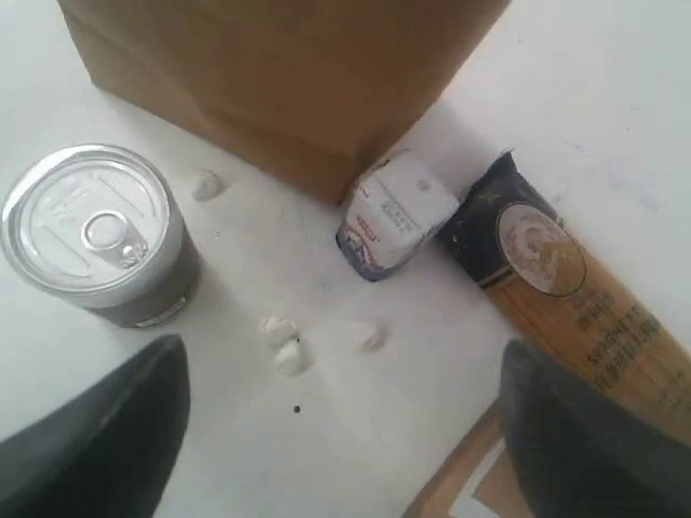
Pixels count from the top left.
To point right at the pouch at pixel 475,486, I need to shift 74 mm to the right and 159 mm down.
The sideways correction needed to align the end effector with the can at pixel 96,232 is 110 mm to the left.
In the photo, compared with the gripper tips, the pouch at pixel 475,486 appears lower.
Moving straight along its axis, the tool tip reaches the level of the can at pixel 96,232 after 128 mm.
